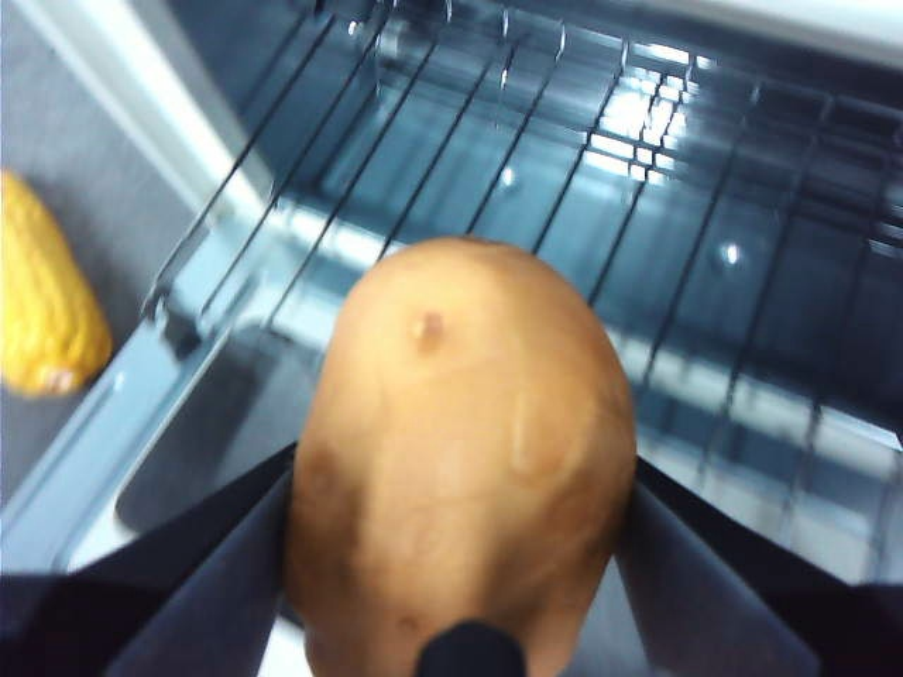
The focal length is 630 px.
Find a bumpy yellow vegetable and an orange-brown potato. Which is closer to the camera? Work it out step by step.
Bumpy yellow vegetable: at (43, 302), depth ≈ 26.7 cm
Orange-brown potato: at (459, 452), depth ≈ 8.6 cm
Comparison: 8.6 < 26.7
Answer: orange-brown potato
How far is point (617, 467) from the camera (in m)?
0.100
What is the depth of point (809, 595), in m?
0.073
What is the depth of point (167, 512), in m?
0.254
